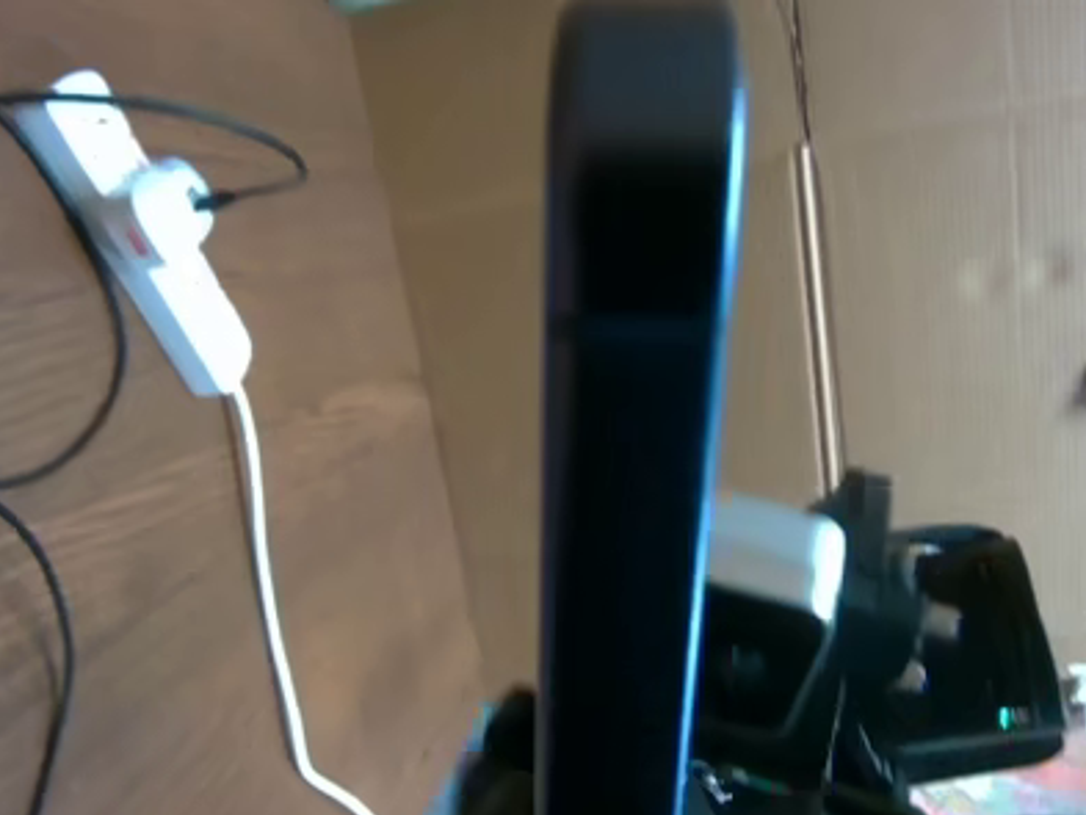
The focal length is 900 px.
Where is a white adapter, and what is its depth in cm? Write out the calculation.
Pixel: (134, 194)
Endpoints: (79, 104), (248, 366)
Apparent size = √((248 − 79)² + (366 − 104)²) = 312 px
Physical size ≈ 19.1 cm
Depth = focal length × physical size ÷ apparent size = 900 × 19.1 ÷ 312 = 55.1 cm
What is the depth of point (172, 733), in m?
0.56
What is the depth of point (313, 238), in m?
0.81
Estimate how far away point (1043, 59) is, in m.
0.82
